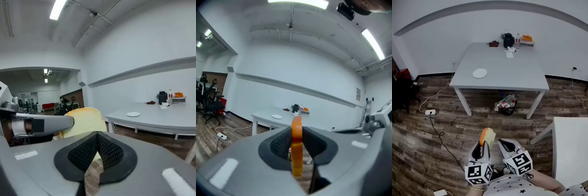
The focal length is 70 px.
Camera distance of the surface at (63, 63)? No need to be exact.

approximately 7ft

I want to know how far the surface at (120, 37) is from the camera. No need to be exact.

approximately 4ft

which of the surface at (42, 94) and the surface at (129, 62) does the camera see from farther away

the surface at (42, 94)

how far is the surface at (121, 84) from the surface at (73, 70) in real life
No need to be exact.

approximately 6ft

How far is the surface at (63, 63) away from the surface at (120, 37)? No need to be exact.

approximately 6ft

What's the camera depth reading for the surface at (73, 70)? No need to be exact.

approximately 8ft

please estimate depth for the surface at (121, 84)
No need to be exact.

approximately 5ft

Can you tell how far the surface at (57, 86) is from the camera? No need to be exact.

approximately 19ft

